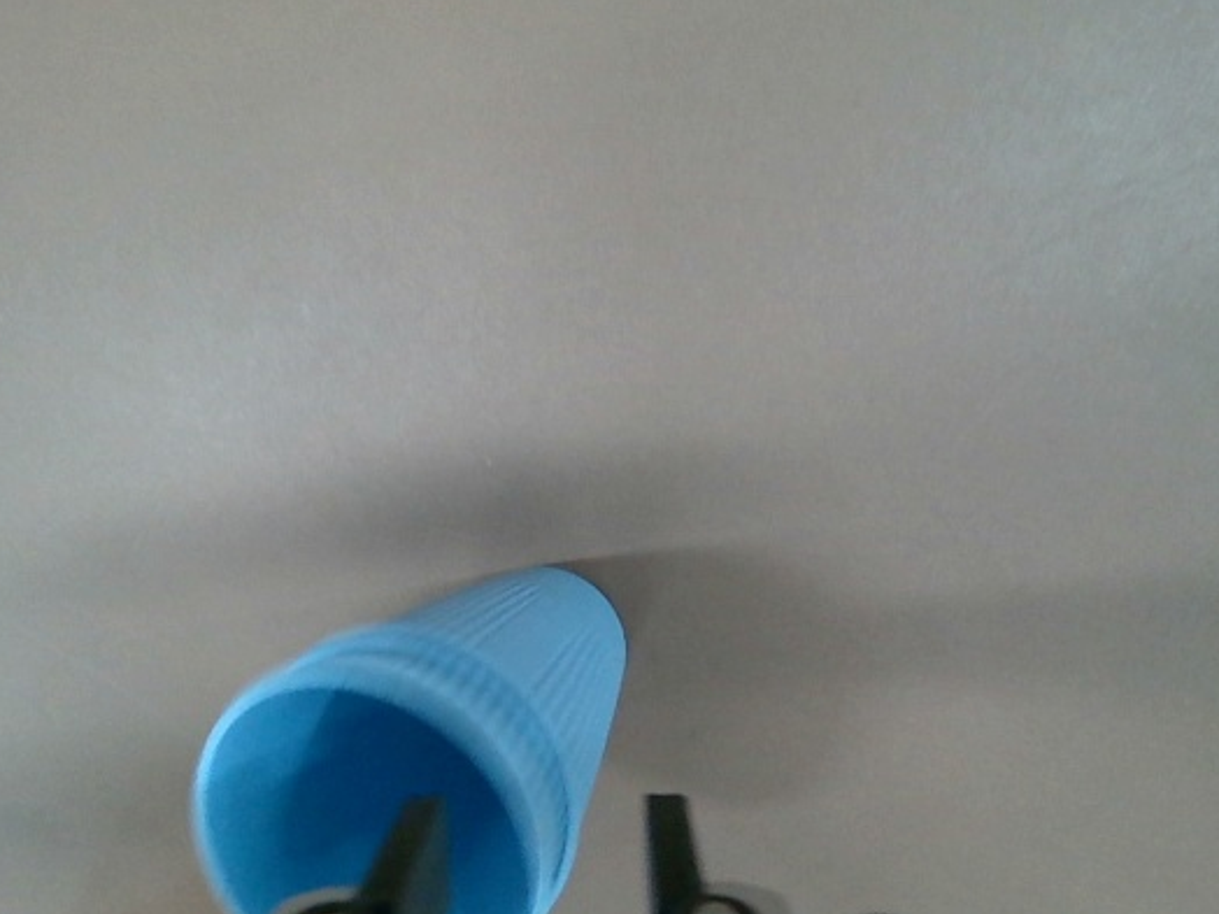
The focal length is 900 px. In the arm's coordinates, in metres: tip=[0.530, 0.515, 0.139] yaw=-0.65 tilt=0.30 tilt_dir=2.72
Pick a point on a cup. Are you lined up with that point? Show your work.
Cup: at (473, 703)
Going straight down, the gripper lands at: (542, 842)
Gap right in the image ≈ -0.015 m
Gap up in the image ≈ 0.024 m
Image right, in the arm's axes = (cos(yaw), sin(yaw)) = (cos(-0.65), sin(-0.65)) = (0.796, -0.605)
Image up, in the arm's axes = (-sin(yaw), cos(yaw)) = (0.605, 0.796)
Move = gap right × image right + gap up × image up = -0.015 × (0.796, -0.605) + 0.024 × (0.605, 0.796) = (0.003, 0.028) m
Goal = tip + move = (0.530, 0.515) + (0.003, 0.028) = (0.533, 0.543) m
Distance to move = √(0.003² + 0.028²) = 0.028 m
Lined up (within 0.02 m)? 0.028 ≥ 0.02, so no
